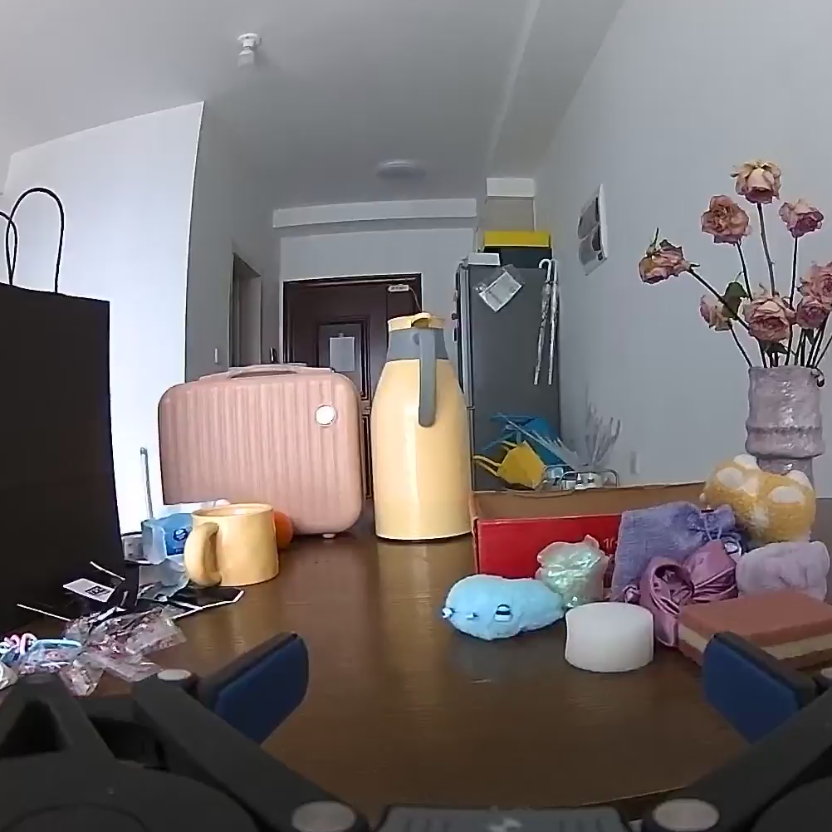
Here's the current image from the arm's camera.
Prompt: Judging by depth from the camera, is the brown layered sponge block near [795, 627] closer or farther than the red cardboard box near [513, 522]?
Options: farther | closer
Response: closer

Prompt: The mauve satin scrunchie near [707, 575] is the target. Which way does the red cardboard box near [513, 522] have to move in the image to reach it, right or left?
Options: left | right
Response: right

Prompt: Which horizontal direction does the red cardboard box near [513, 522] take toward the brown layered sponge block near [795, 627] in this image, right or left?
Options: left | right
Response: right

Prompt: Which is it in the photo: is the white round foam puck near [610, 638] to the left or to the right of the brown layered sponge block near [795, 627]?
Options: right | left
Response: left

